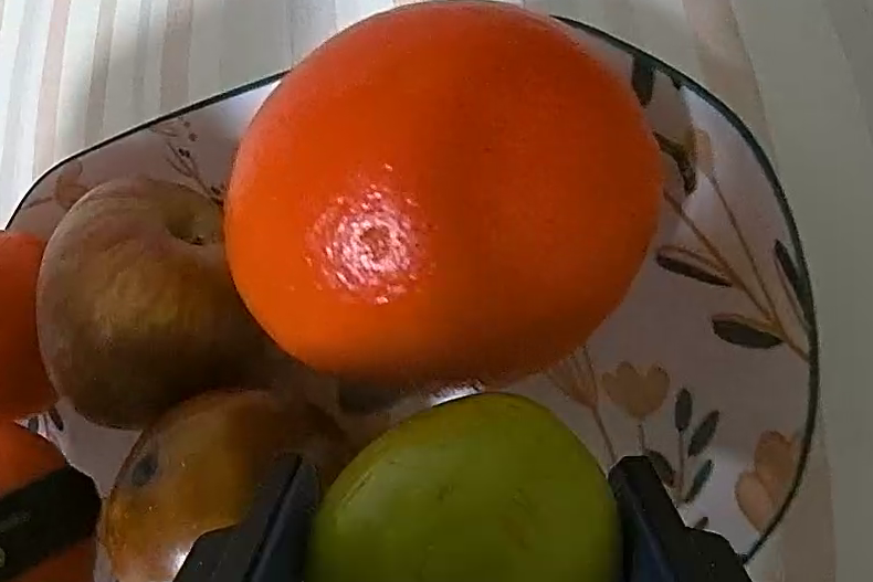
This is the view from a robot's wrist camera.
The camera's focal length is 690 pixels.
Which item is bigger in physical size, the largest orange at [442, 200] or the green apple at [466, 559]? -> The largest orange.
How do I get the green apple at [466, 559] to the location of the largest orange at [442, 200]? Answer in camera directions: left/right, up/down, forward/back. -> Left by 0.4 cm, up by 4.9 cm, forward by 1.7 cm.
